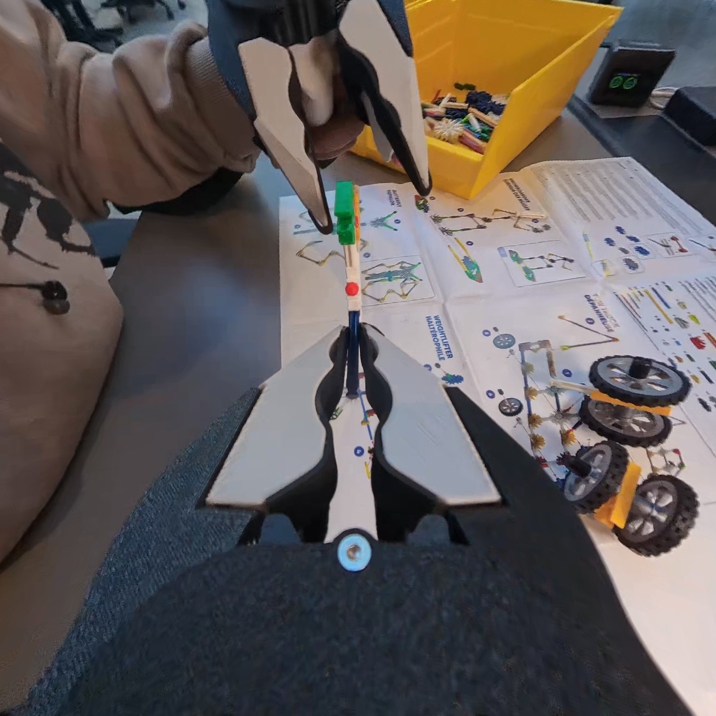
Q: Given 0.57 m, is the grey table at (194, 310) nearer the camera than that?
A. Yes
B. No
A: A. Yes
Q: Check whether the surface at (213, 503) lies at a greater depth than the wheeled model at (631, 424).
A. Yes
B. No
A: B. No
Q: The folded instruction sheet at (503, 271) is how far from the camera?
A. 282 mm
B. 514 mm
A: A. 282 mm
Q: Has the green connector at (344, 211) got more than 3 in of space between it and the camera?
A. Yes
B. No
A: A. Yes
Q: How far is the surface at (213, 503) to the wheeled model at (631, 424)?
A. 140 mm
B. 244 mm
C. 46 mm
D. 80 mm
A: B. 244 mm
